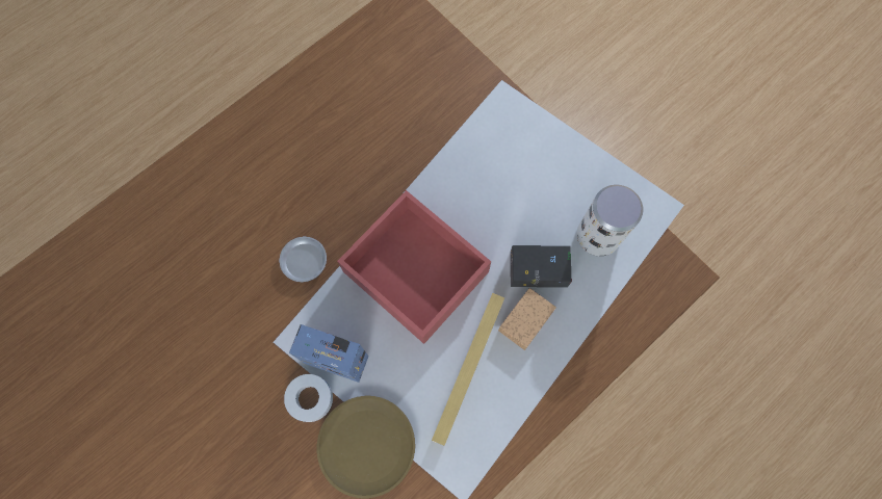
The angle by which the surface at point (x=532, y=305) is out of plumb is 90 degrees.
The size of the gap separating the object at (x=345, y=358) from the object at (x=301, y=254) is 8.2 centimetres.
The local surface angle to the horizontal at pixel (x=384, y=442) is 0 degrees.
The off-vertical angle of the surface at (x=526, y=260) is 90 degrees.
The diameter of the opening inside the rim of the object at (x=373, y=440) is 12.6 centimetres.
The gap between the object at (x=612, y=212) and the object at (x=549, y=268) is 2.3 centimetres.
